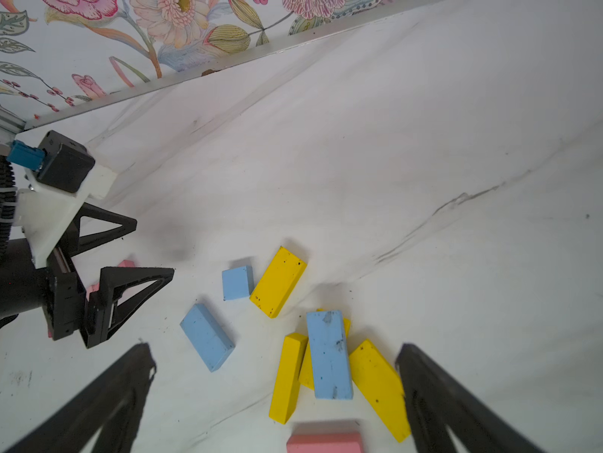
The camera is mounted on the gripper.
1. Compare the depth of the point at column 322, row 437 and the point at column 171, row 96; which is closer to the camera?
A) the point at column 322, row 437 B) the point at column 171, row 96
A)
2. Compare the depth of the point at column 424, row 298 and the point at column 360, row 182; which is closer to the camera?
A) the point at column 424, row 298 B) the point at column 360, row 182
A)
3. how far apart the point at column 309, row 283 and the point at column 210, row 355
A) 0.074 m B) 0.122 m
B)
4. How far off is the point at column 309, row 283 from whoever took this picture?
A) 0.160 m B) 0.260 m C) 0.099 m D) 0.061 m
B)
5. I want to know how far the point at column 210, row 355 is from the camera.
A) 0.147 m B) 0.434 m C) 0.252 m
C)
